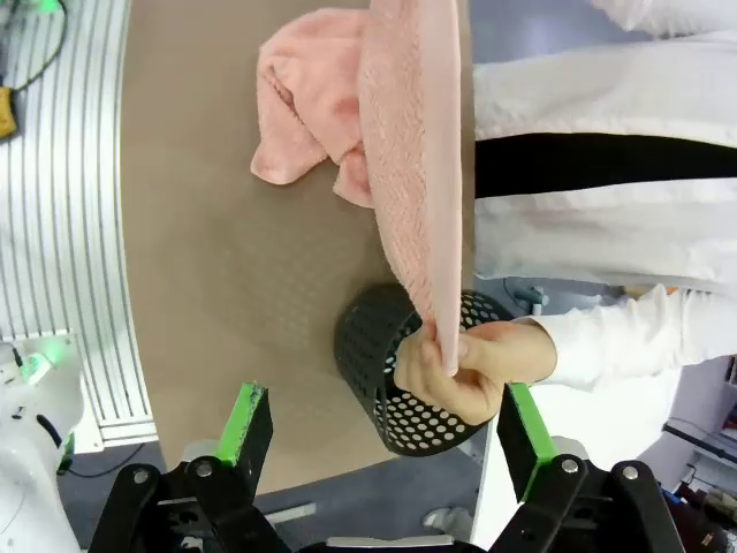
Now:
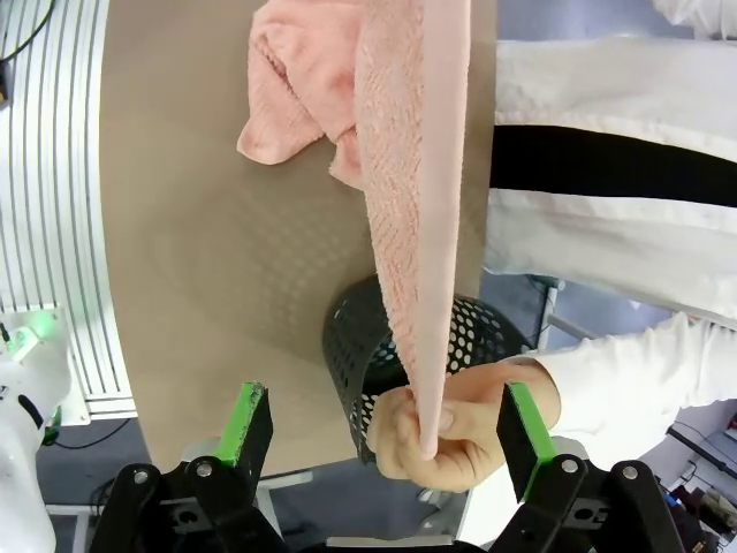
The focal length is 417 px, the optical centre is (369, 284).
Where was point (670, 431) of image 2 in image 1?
[666, 428]
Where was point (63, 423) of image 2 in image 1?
[77, 450]
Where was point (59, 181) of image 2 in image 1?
[72, 208]
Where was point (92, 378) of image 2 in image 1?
[105, 404]
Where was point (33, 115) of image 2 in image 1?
[46, 145]
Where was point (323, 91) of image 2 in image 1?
[326, 116]
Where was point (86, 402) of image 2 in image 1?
[100, 428]
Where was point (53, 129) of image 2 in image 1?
[66, 158]
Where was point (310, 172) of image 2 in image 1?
[315, 192]
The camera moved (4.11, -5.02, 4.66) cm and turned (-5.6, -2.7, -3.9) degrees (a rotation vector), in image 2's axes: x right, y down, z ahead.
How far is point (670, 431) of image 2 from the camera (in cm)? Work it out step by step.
In image 1: (666, 428)
Lens distortion: too large to triangulate
Depth ≈ 141.9 cm
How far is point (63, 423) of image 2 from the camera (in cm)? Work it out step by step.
In image 1: (77, 450)
Lens distortion: too large to triangulate
Depth ≈ 62.7 cm
